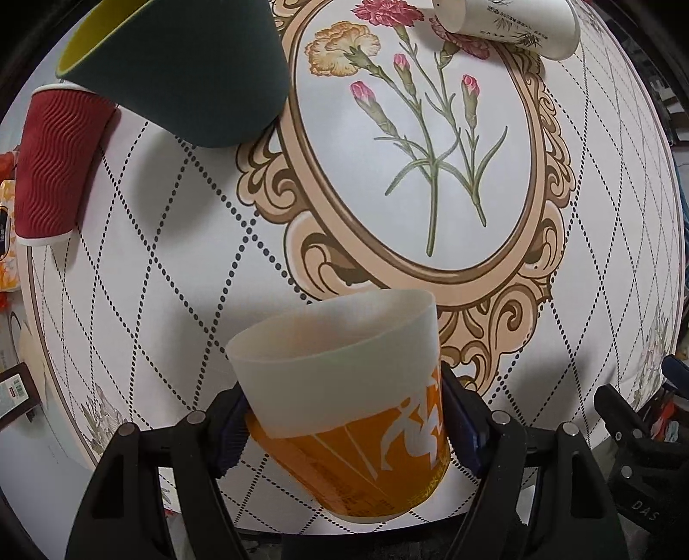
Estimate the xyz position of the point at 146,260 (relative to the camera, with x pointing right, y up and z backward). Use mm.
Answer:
(-126, 16, -126)

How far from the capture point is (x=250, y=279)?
12.8 centimetres

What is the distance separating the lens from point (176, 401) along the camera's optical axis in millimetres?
136

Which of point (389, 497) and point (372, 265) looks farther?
point (372, 265)

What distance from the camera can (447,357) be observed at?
0.441 feet

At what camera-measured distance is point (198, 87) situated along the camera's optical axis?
0.193 ft

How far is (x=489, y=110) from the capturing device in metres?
0.116

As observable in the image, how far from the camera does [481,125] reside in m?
0.118

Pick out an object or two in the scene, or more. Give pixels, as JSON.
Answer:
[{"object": "dark green cup", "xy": [185, 73]}]

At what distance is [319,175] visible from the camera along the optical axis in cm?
12.3

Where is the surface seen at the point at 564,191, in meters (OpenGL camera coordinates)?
(0.144, 0.063, -0.121)

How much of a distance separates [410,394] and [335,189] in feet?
0.330

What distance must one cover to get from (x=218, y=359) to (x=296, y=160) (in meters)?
0.119

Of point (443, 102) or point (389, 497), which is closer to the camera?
point (389, 497)

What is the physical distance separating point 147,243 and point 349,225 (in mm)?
125

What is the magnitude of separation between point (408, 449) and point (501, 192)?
0.136m

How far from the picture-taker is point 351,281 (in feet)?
0.424
